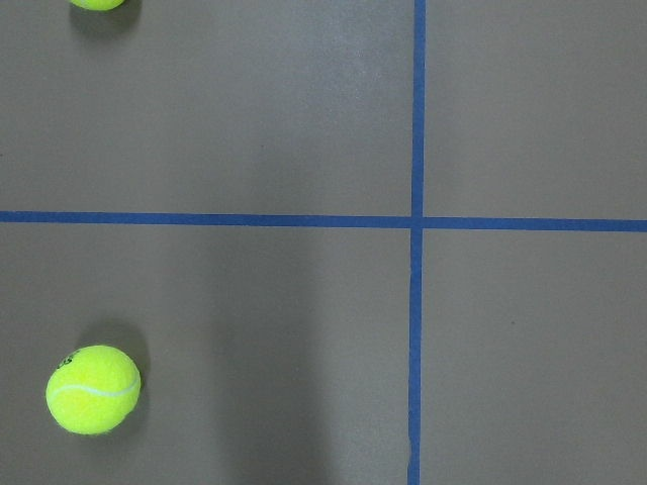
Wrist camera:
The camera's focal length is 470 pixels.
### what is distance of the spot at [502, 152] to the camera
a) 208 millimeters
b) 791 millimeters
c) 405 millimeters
c

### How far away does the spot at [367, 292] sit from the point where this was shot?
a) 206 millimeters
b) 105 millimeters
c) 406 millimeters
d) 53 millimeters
c

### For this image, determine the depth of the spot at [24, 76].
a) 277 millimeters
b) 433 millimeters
b

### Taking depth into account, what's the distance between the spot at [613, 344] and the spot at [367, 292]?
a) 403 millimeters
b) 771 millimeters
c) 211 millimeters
c

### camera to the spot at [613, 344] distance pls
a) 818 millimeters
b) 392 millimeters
b

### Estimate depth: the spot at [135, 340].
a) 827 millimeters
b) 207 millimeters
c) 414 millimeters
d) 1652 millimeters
c

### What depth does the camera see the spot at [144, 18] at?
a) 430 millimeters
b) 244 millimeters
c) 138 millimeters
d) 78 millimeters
a

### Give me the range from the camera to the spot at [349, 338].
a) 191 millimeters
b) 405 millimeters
b

